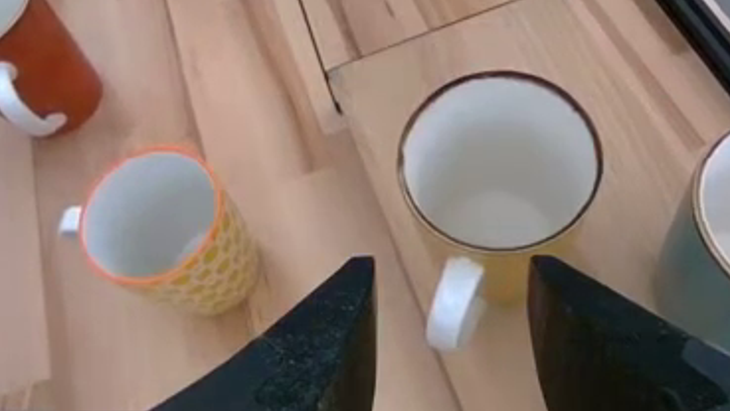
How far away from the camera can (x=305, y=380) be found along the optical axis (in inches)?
2.61

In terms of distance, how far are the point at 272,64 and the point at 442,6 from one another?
154 millimetres

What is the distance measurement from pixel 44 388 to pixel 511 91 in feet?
1.216

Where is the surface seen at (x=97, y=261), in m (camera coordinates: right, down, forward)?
(-0.148, 0.031, 0.367)

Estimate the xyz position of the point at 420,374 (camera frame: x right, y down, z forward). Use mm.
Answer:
(36, 108, 415)

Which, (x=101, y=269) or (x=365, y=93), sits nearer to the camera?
(x=101, y=269)

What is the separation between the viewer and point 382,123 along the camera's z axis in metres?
0.446

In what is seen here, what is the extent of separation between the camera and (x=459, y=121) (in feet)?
0.994

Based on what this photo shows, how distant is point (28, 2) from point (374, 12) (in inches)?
10.42

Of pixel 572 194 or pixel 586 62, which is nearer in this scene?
pixel 572 194

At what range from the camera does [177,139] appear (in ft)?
1.726

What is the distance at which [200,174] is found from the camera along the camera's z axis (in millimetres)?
389

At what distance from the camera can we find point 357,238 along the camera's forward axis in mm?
462

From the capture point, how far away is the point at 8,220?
0.518 m

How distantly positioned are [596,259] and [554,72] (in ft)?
0.461

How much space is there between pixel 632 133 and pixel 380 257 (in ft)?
0.621

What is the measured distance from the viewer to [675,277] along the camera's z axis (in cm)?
31.4

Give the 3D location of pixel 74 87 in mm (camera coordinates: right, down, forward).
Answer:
(-230, -94, 516)

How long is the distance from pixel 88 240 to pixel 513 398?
0.255 m

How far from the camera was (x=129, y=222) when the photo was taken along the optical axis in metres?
0.405

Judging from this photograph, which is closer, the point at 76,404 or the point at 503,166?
the point at 503,166

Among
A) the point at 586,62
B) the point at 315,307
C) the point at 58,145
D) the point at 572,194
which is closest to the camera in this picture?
the point at 315,307

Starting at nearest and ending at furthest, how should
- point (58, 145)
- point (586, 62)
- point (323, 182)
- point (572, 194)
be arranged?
point (572, 194), point (586, 62), point (323, 182), point (58, 145)
